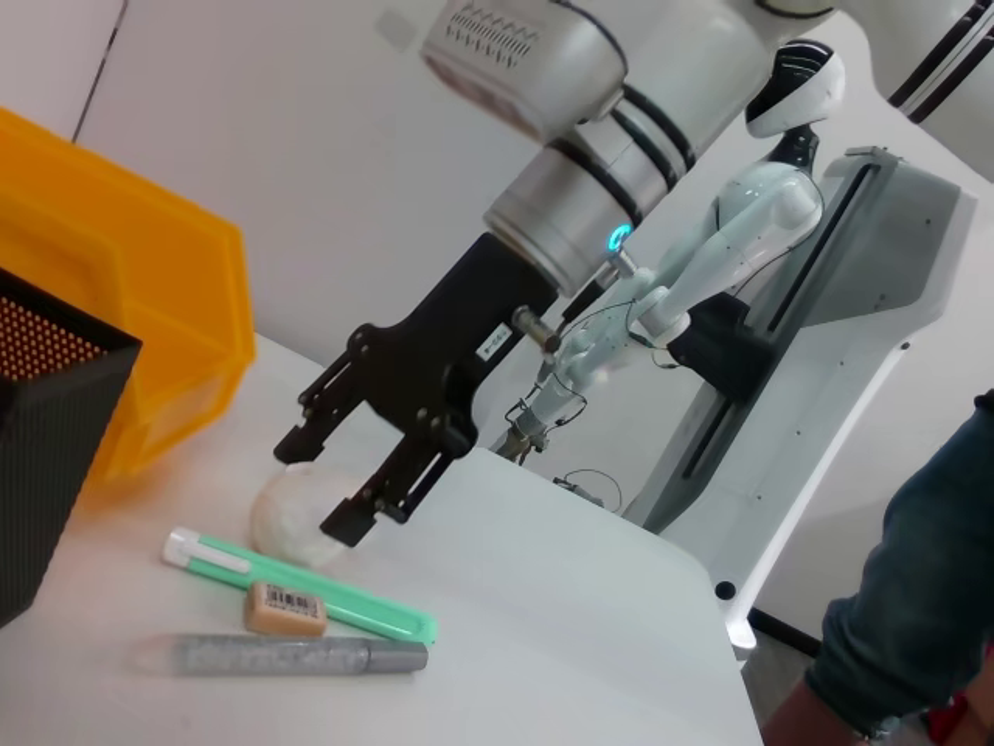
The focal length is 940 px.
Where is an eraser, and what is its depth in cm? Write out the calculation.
Pixel: (277, 610)
Endpoints: (246, 603), (324, 623)
Size in the image = √((324 - 246)² + (623 - 603)²) = 81 px
Physical size ≈ 3.4 cm
Depth = focal length · physical size / size in the image = 940 · 3.4 / 81 = 39.5 cm
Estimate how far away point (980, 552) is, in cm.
125.3
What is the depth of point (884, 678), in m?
1.357
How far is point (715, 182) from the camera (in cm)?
237.0
